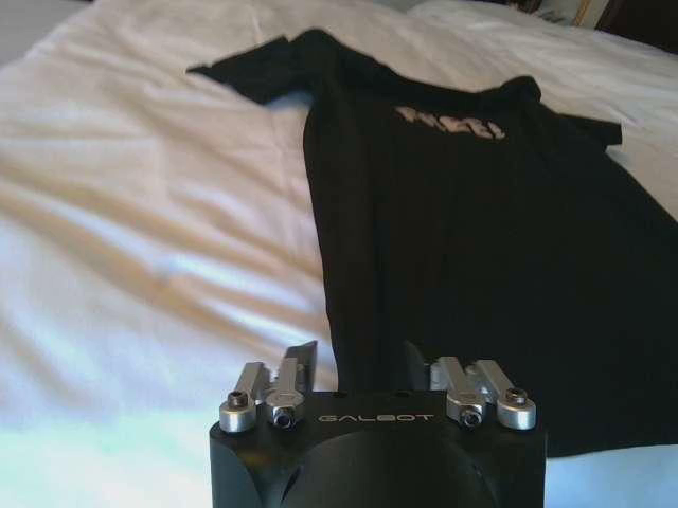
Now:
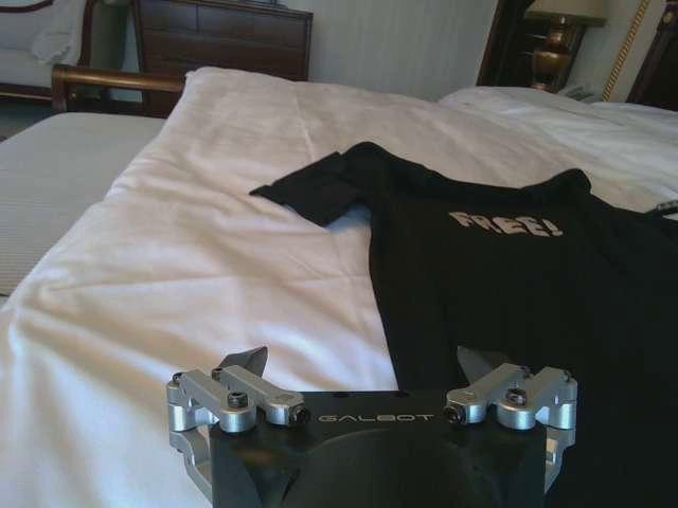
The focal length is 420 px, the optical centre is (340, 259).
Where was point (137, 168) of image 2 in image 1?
[59, 36]
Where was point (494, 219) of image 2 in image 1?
[440, 118]
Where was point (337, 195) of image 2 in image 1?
[279, 77]
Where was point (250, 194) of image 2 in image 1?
[187, 71]
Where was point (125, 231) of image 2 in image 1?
[40, 91]
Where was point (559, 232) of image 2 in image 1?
[502, 135]
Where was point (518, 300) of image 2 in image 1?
[448, 183]
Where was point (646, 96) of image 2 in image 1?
[614, 27]
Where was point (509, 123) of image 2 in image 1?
[473, 37]
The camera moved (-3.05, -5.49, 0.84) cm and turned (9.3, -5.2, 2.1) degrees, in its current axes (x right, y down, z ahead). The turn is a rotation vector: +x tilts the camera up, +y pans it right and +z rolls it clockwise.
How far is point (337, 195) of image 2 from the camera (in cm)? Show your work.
In image 1: (279, 77)
Lens distortion: small
Without the rotation = (279, 77) rotated by (-9.3, 5.2, -2.1) degrees = (315, 156)
Shift in y = 156 - 195 = -39 px
Pixels from centre = 156 - 259 = -103 px
Depth = (focal length * move down - pixels from centre * move ahead) / shift = (420 * (-5.49) - (-103) * 0.84) / (-39) = (-2305.8 - (-86.52)) / (-39) = -2219.28 / (-39) = 56.9 cm
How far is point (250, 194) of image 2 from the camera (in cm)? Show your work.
In image 1: (187, 71)
Lens distortion: small
Without the rotation = (187, 71) rotated by (-9.3, 5.2, -2.1) degrees = (231, 156)
Shift in y = 156 - 194 = -38 px
Pixels from centre = 156 - 259 = -103 px
Depth = (focal length * move down - pixels from centre * move ahead) / shift = (420 * (-5.49) - (-103) * 0.84) / (-38) = (-2305.8 - (-86.52)) / (-38) = -2219.28 / (-38) = 58.4 cm
